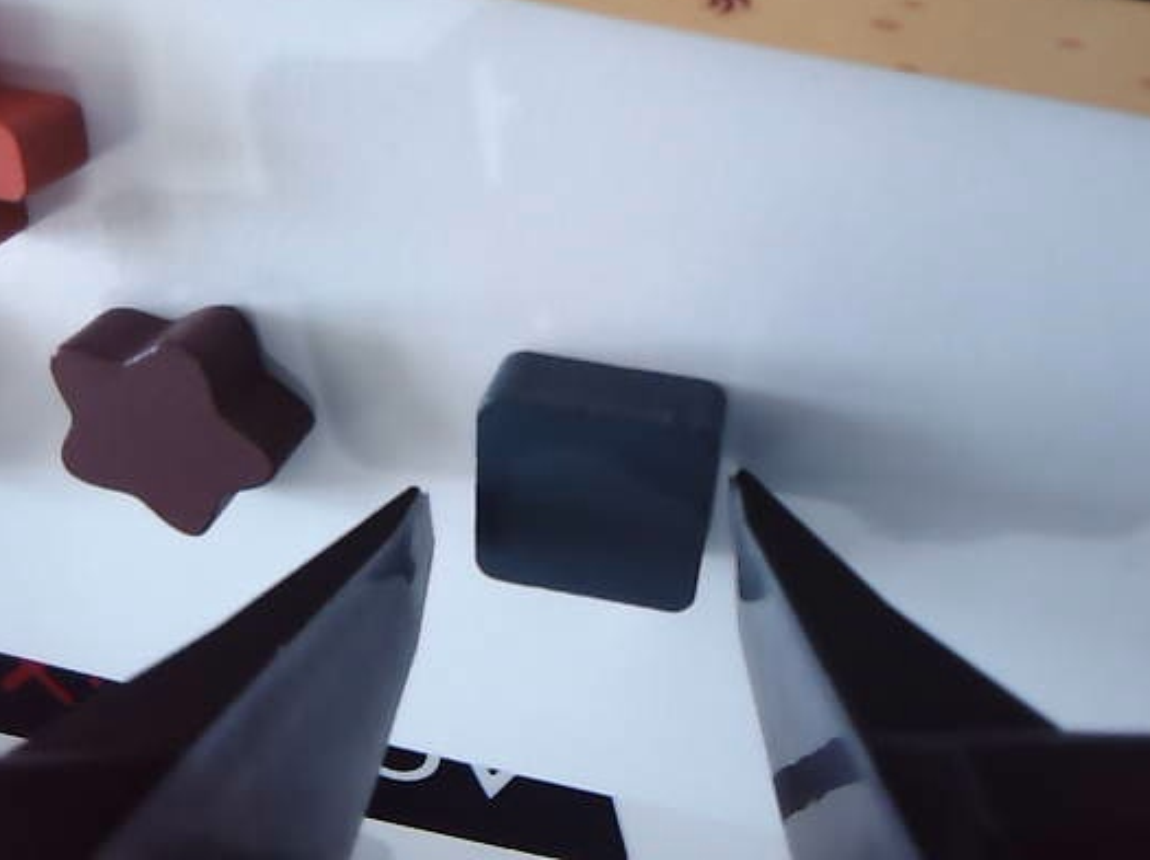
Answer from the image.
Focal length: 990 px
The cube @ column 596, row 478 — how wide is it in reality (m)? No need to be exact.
roughly 0.03 m

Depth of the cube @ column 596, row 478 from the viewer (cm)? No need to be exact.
The cube @ column 596, row 478 sits about 13 cm away.

